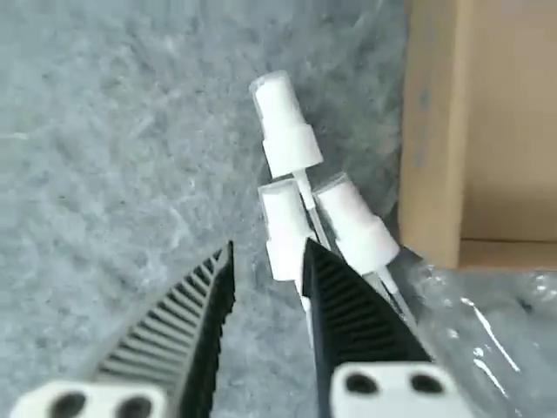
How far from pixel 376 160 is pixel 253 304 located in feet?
0.284

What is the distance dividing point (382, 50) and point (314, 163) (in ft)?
0.194

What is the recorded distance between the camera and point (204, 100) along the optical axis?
0.175m

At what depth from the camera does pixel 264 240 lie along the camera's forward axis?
0.592ft

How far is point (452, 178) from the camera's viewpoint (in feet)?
0.383

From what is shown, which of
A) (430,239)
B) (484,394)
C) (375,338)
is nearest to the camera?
(375,338)

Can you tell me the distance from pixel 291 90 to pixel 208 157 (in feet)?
0.155

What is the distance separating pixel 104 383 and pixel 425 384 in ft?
0.202

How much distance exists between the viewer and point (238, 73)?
0.174 m

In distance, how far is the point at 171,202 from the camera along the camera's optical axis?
180 mm

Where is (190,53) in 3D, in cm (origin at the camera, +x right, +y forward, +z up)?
(-3.9, 17.4, 7.0)

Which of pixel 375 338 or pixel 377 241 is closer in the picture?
pixel 375 338

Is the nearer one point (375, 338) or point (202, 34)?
point (375, 338)

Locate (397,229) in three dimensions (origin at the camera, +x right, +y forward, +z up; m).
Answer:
(0.054, 0.179, -0.008)

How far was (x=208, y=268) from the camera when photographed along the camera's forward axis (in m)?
0.118

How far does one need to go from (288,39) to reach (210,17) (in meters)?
0.035

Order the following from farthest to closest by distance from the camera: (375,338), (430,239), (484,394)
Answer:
1. (484,394)
2. (430,239)
3. (375,338)

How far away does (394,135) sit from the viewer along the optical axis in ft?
0.574

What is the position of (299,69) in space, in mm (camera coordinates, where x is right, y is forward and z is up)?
(10, 173, 63)

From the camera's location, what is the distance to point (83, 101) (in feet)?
0.581

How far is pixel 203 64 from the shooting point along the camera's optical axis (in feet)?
0.571

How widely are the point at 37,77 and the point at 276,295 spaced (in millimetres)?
146

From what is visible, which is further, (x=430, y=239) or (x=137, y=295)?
(x=137, y=295)
